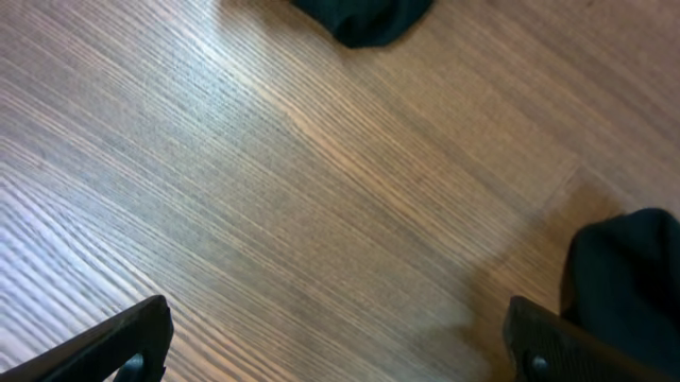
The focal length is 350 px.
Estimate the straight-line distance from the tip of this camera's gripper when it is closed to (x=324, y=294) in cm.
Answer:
12.2

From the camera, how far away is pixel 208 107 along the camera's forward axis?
0.665 ft

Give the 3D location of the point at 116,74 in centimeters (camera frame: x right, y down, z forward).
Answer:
(-13.0, -6.8, 19.8)

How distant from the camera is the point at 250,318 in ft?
0.690

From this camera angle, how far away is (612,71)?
0.219m

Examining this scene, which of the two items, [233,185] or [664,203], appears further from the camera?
[664,203]

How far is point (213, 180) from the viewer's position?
205 millimetres

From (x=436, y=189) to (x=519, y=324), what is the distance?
132mm

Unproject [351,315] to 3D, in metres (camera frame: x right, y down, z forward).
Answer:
(0.006, 0.077, 0.215)

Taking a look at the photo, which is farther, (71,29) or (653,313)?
(653,313)

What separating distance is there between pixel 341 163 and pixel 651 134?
205 mm

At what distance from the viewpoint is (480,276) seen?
21.9 centimetres

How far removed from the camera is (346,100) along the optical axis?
0.683 ft

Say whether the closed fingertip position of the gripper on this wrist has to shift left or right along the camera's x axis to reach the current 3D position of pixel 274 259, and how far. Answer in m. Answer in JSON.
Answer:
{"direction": "left", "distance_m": 0.039}

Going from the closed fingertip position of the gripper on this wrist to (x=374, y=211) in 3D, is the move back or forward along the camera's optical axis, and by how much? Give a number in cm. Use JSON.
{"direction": "forward", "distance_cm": 11.7}

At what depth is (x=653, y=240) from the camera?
0.695 feet

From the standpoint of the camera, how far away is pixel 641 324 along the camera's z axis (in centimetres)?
21.6

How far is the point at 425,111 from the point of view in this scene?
0.212 m

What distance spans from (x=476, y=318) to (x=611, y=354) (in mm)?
170

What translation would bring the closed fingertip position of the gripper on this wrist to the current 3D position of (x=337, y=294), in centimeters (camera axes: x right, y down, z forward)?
(-0.1, 3.0, 11.8)

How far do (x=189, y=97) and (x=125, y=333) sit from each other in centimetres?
15.8

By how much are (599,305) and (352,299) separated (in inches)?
6.22

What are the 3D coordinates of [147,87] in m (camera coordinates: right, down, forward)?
(-0.113, -0.061, 0.200)

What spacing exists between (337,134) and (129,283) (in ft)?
0.503

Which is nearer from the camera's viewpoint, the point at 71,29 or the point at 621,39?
the point at 71,29
